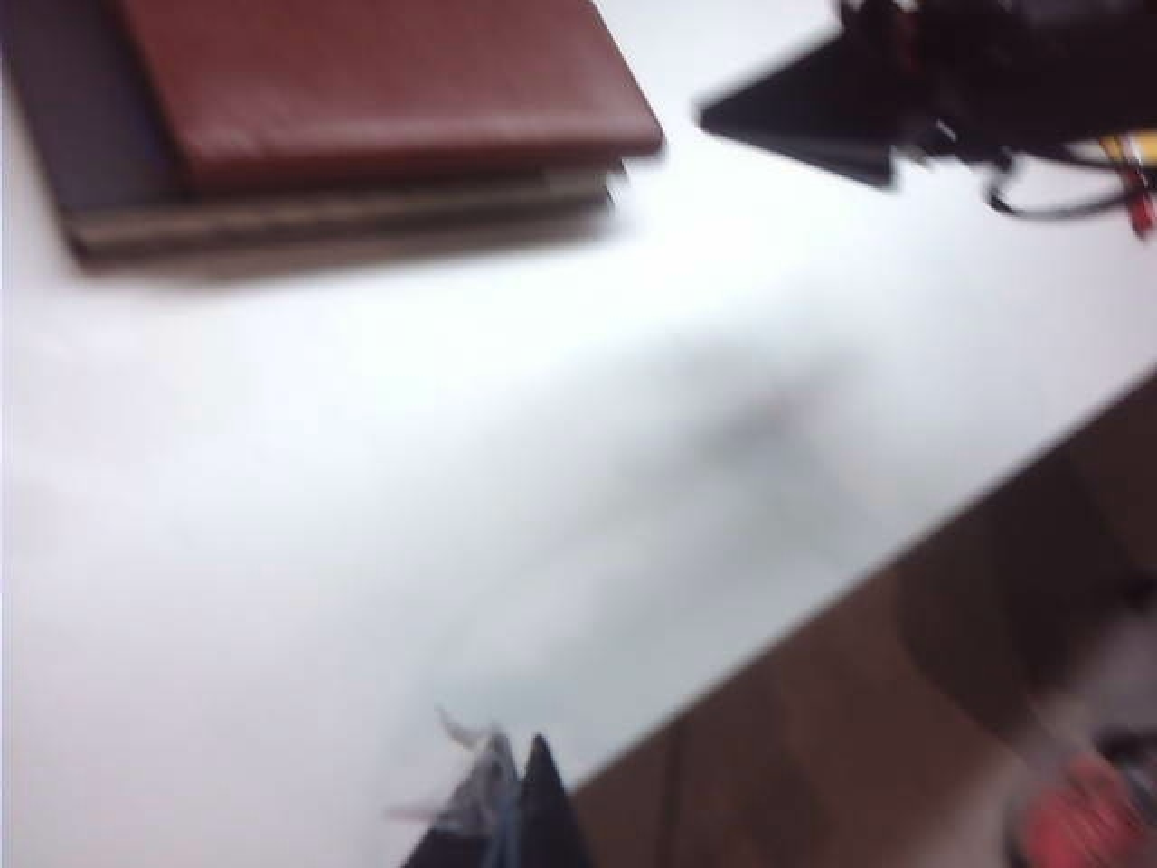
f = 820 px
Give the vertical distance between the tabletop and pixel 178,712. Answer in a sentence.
It's 0.000 meters up.
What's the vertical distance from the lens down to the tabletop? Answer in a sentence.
It's 0.287 meters up.
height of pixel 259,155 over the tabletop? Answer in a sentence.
Its height is 0.043 meters.
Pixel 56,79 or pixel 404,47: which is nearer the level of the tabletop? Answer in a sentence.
It's pixel 56,79.
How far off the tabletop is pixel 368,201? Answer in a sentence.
It's 0.018 meters up.
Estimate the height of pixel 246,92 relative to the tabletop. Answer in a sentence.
Its height is 0.047 meters.
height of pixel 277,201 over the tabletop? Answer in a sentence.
Its height is 0.021 meters.
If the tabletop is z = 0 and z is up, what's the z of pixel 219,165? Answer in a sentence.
Its height is 0.041 meters.
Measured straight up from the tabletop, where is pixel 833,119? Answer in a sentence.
Its height is 0.132 meters.
